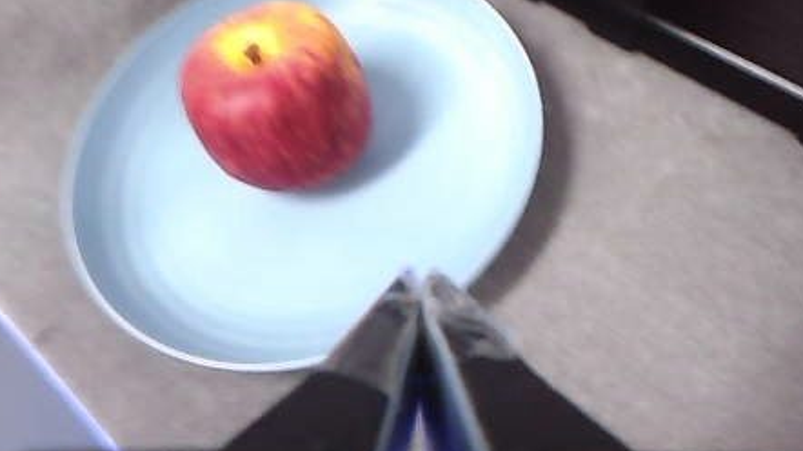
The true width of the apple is 6.6 cm.
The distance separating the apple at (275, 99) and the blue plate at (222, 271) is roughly 8.3 cm.
